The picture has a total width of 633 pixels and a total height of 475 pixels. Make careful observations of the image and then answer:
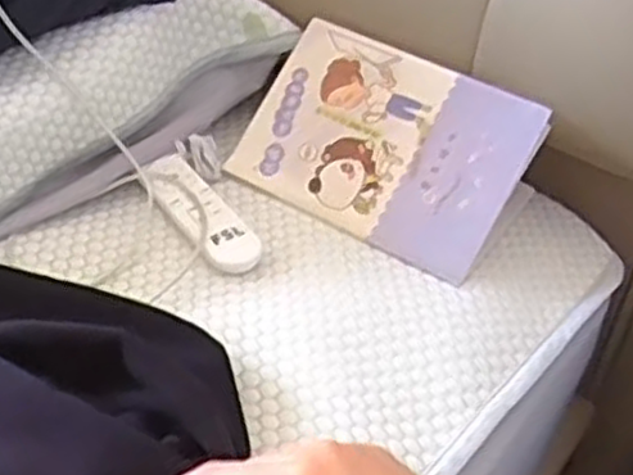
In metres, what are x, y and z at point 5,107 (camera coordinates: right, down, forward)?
(-0.201, -0.084, 0.590)

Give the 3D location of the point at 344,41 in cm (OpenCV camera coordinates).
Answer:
(2.2, -15.0, 70.1)

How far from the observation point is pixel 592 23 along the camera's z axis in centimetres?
60.5

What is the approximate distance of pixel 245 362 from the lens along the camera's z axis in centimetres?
54.4

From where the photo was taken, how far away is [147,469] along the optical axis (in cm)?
40.9

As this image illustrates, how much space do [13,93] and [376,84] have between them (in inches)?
10.16

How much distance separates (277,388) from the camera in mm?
530

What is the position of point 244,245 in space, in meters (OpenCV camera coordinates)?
(-0.048, 0.006, 0.607)

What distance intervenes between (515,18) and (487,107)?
0.063 m

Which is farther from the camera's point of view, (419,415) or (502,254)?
(502,254)

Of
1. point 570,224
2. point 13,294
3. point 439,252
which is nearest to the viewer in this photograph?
point 13,294

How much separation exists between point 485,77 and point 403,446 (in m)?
0.287

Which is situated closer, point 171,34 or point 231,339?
point 231,339

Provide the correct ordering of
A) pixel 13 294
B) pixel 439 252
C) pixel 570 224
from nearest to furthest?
pixel 13 294, pixel 439 252, pixel 570 224

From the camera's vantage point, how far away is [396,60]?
2.248ft

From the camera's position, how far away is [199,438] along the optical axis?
0.432 m

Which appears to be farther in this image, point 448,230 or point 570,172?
point 570,172

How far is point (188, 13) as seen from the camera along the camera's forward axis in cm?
68.7

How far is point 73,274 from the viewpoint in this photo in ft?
1.954

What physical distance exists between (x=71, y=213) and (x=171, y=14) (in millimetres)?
164

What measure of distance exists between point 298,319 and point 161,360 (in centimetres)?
12.1

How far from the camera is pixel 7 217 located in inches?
24.33

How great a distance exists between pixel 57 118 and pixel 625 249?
47.1 cm
